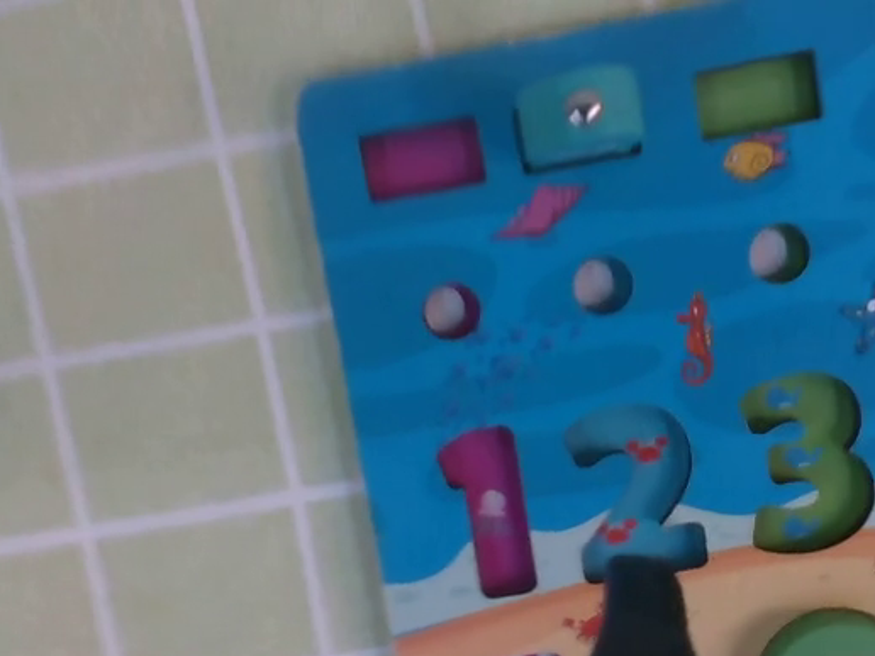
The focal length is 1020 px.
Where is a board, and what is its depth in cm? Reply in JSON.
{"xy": [699, 289], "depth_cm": 21.2}
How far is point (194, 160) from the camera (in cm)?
21.8
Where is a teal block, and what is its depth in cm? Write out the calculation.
Location: (551, 143)
Opposite edges: (520, 127), (641, 105)
Span in pixels = √((641 - 520)² + (127 - 105)²) = 123 px
Physical span ≈ 2.5 cm
Depth = focal length · physical span / span in pixels = 1020 · 2.5 / 123 = 20.7 cm
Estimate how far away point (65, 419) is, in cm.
22.3
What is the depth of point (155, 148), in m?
0.218
